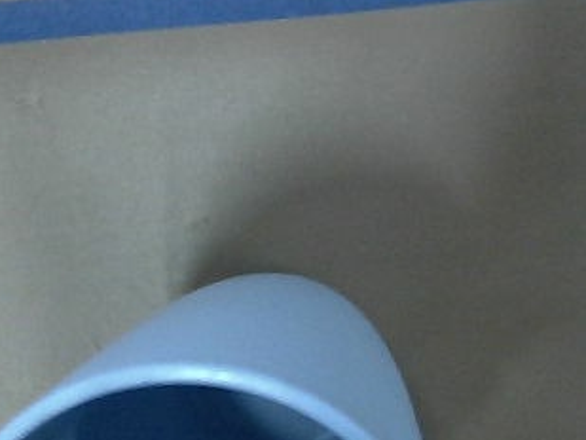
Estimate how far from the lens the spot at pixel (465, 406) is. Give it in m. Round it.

0.23

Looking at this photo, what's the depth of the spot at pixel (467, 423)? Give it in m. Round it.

0.23

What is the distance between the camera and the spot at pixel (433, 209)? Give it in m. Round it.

0.22

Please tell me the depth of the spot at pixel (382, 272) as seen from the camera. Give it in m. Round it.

0.23

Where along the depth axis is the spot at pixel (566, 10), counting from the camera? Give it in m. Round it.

0.21

